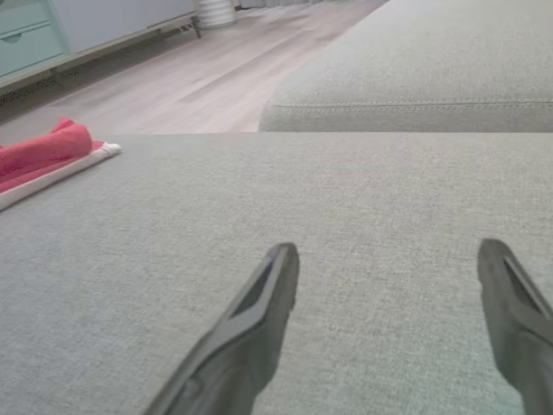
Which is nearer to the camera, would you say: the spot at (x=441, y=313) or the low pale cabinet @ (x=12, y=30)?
The closer one is the spot at (x=441, y=313).
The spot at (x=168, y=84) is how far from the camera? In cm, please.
About 221.9 cm.
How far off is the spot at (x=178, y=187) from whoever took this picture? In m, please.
About 0.316 m from the camera.
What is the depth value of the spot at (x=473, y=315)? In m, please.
Roughly 0.151 m from the viewpoint.
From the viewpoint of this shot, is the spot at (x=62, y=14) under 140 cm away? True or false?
False.
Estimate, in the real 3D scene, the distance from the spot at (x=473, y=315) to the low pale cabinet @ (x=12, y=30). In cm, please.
That's roughly 249.2 cm.
